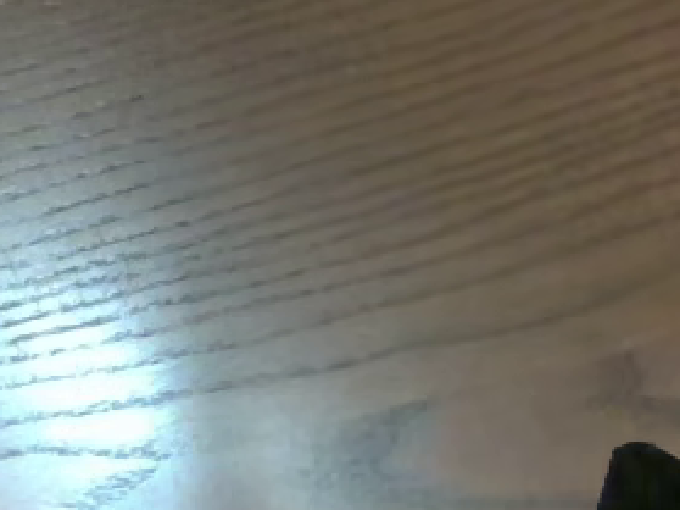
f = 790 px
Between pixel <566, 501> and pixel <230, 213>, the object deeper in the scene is pixel <566, 501>.
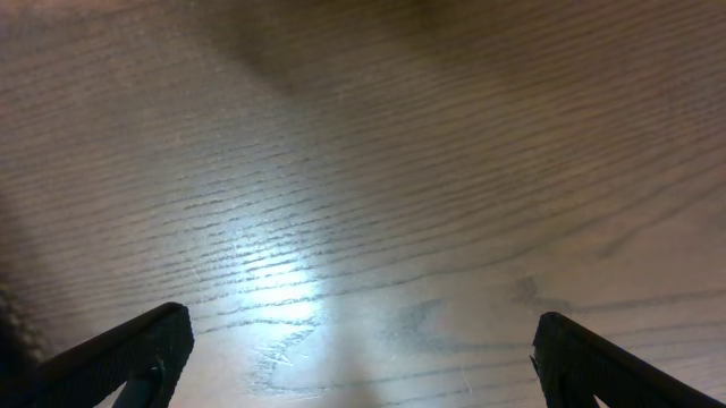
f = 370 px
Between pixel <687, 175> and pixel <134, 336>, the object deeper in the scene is pixel <687, 175>.
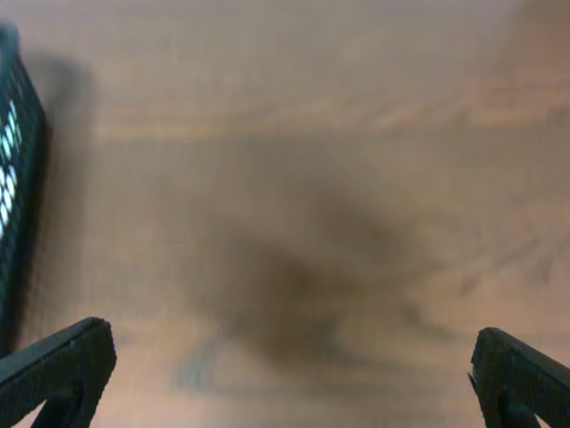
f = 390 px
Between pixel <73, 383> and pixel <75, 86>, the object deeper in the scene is pixel <75, 86>.
